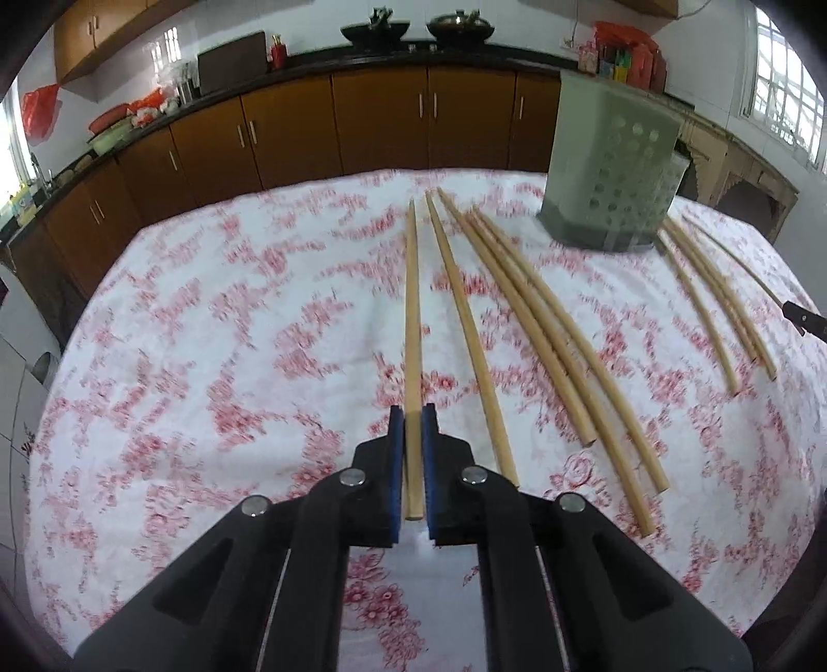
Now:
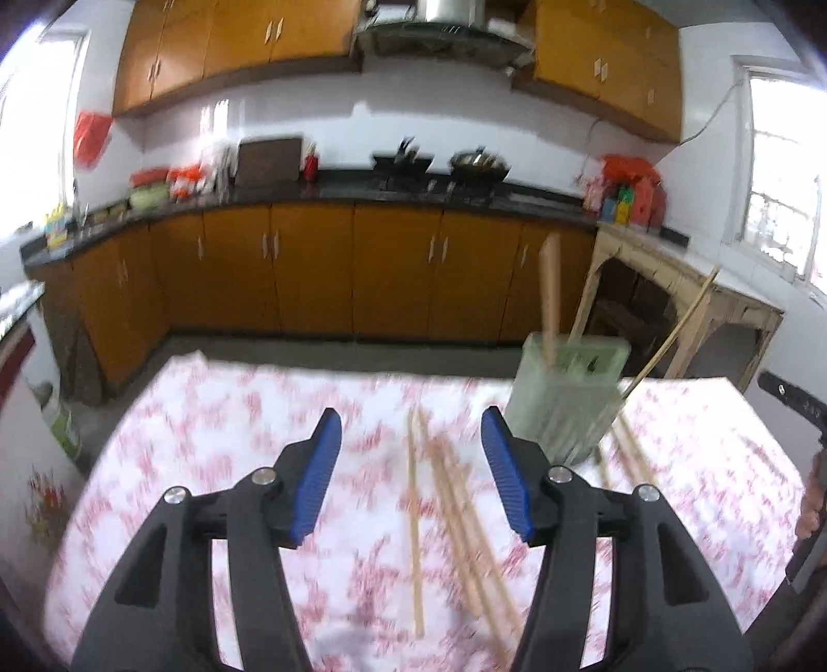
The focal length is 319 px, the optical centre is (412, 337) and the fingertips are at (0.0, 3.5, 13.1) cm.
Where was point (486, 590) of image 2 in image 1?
[590, 395]
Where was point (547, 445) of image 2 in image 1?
[607, 215]
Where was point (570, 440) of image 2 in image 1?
[631, 213]
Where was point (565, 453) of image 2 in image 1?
[629, 230]
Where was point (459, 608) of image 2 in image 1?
[560, 429]
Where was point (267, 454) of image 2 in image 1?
[246, 262]
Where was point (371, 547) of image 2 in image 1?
[405, 340]
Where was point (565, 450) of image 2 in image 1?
[628, 226]
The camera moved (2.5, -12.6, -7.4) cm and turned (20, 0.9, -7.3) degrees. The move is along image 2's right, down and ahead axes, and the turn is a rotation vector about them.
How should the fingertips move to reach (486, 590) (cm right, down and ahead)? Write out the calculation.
Same point in image 1: (590, 395)
Lens distortion: significant, but it mostly cancels in the depth
Without the rotation = (590, 395) rotated by (-20, -0.9, 7.3) degrees = (592, 549)
Shift in x = 592 - 486 = 106 px
Pixels from centre = 592 - 412 = 180 px
Depth = (focal length * move right - pixels from centre * move ahead) / shift = (319 * 2.5 - 180 * (-7.4)) / 106 = (797.5 - (-1332)) / 106 = 2129.5 / 106 = 20.1 cm
Right of the camera: about 6.2 cm
Down from the camera: about 21.4 cm
From the fingertips = (right, down, depth) - fingertips = (6.2, 21.4, 20.1) - (0.0, 3.5, 13.1) = (6.2, 17.9, 7.0) cm
Would closing now pinch that exact spot? no
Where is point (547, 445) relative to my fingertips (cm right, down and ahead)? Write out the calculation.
Same point in image 1: (607, 215)
Lens distortion: too large to triangulate
Depth: about 30.2 cm
Right of the camera: about 14.3 cm
Down from the camera: about 11.4 cm
From the fingertips = (right, down, depth) - fingertips = (14.3, 11.4, 30.2) - (0.0, 3.5, 13.1) = (14.3, 7.9, 17.1) cm
Would closing now pinch that exact spot? no
